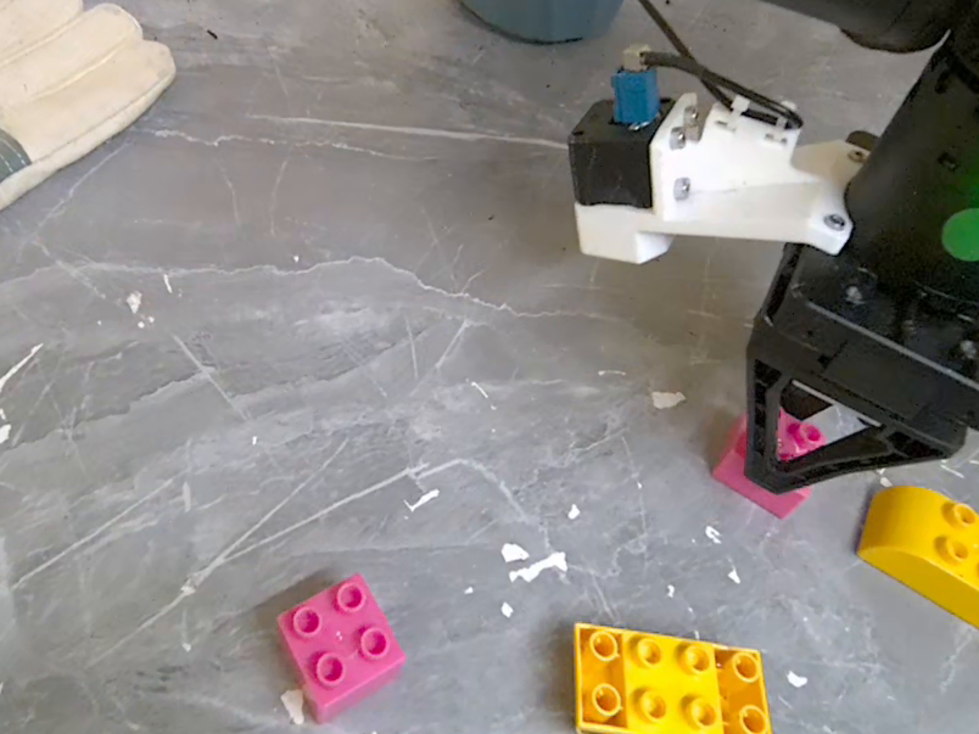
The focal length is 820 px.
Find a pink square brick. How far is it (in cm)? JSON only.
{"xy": [337, 645], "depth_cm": 26.1}
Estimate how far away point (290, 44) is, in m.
0.464
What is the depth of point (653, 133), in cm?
26.4
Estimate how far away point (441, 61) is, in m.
0.468
